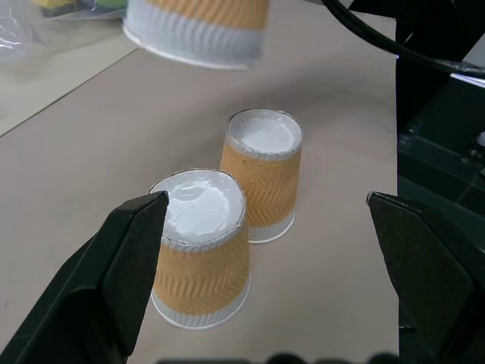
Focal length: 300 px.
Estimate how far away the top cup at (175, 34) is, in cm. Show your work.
Real size ≈ 6.5 cm
Endpoints: (126, 34), (262, 34)
Size in the image = 262 - 126 = 136 px
Depth = focal length * real size / size in the image = 300 * 6.5 / 136 = 14.3 cm
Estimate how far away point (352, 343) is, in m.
0.186
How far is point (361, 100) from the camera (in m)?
0.398
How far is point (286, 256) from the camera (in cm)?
22.7
